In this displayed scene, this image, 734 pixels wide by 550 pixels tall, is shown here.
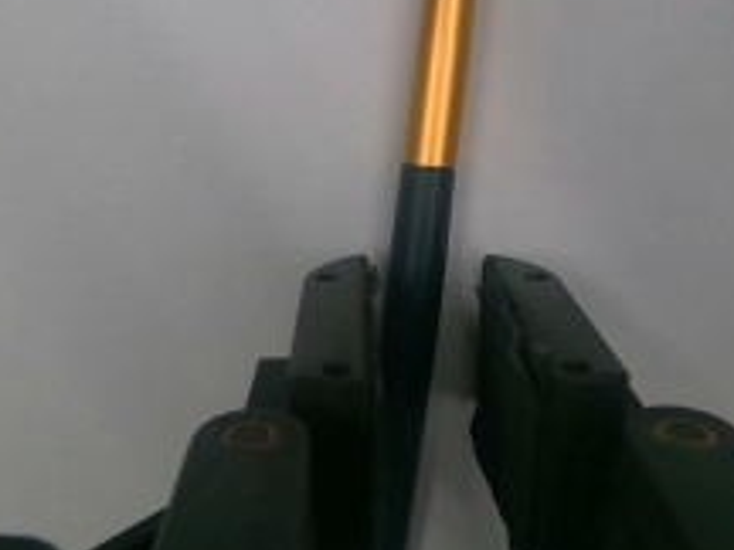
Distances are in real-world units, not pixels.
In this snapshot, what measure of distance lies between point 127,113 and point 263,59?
0.072ft

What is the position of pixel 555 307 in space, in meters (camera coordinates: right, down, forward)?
(0.021, 0.004, 0.082)

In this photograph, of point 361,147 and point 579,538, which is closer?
point 579,538

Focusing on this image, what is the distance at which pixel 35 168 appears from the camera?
111 mm

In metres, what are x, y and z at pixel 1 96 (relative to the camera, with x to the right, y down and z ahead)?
(-0.055, -0.027, 0.109)

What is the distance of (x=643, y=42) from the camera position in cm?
10.2

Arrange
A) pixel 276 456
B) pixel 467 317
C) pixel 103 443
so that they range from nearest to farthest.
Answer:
1. pixel 276 456
2. pixel 467 317
3. pixel 103 443

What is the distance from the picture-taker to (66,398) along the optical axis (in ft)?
0.383

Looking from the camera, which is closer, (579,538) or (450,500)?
(579,538)

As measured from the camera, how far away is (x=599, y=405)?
0.226 feet

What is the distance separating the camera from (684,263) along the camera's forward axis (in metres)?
0.106

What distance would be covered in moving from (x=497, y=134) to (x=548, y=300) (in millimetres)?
32

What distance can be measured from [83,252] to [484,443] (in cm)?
6.6

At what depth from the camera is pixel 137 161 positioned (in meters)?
0.110

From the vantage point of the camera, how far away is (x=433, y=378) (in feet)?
0.324

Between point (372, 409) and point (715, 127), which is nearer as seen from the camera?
point (372, 409)

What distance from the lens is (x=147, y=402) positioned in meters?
0.116

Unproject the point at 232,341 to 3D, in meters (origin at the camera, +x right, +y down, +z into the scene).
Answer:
(-0.021, 0.010, 0.113)

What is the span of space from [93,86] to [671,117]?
8.3 centimetres

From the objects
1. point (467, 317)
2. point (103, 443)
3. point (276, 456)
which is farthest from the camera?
point (103, 443)

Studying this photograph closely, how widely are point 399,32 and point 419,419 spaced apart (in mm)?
54

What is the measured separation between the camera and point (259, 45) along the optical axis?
0.106m

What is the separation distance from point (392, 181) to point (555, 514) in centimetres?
5.4
